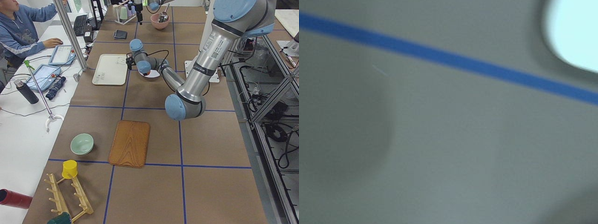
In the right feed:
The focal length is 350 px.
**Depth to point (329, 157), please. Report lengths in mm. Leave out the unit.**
226

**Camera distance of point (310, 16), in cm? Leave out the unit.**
20.7

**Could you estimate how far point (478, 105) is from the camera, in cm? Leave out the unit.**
25.3

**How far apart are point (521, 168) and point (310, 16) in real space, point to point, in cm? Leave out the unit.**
18.8

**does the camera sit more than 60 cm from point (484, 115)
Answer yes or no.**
No.

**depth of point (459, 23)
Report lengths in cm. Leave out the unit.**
23.7

